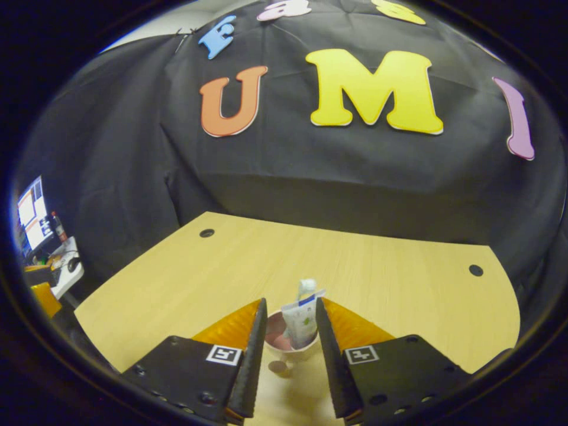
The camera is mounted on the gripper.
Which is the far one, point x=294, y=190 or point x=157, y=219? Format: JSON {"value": "point x=157, y=219"}
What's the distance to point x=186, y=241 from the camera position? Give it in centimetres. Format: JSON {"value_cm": 55.5}
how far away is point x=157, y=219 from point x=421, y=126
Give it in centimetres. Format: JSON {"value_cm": 112.2}
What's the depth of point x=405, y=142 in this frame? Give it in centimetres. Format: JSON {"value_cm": 38.7}
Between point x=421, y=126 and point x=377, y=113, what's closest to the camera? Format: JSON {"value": "point x=421, y=126"}
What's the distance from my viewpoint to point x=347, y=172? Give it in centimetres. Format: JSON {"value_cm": 49.0}
